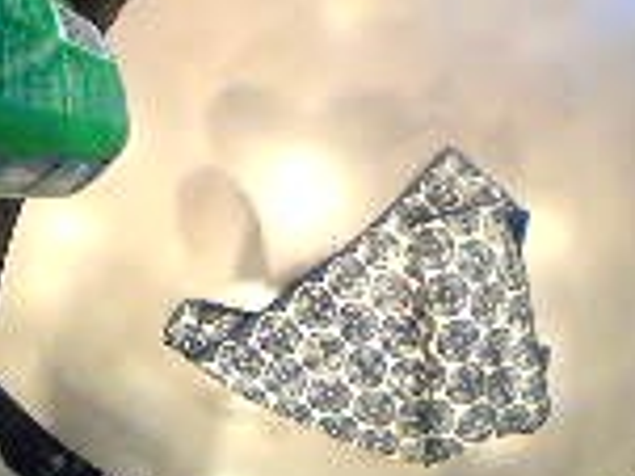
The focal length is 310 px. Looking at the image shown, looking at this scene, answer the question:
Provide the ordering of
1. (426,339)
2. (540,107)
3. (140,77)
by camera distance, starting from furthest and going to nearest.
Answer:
(140,77) → (540,107) → (426,339)

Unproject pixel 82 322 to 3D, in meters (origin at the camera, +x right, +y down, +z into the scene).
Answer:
(-0.272, 0.130, 0.349)

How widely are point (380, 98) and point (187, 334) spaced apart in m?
0.319

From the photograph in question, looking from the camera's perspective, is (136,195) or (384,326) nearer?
(384,326)

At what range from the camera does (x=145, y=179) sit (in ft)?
1.156

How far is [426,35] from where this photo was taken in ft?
1.101

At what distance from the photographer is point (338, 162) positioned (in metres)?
0.339

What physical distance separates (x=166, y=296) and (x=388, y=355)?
228 millimetres

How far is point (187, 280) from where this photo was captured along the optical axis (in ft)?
1.126

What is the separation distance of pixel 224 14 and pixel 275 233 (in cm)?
30.8

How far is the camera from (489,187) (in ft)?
1.053

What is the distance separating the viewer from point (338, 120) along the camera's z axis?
340 millimetres

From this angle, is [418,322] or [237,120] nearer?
[418,322]

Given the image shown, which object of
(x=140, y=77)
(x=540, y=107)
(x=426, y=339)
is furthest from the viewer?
(x=140, y=77)

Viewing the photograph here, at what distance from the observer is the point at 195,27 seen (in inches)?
13.99

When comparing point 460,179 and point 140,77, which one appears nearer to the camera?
point 460,179

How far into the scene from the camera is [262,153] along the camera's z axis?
0.344 metres

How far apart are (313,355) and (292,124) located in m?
0.237

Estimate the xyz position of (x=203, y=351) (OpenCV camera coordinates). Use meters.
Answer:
(-0.100, 0.112, 0.301)

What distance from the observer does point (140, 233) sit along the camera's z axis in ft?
1.148

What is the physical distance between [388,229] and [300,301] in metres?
0.110

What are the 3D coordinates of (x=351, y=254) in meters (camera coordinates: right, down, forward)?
(0.033, 0.017, 0.328)

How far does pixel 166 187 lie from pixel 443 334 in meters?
0.320
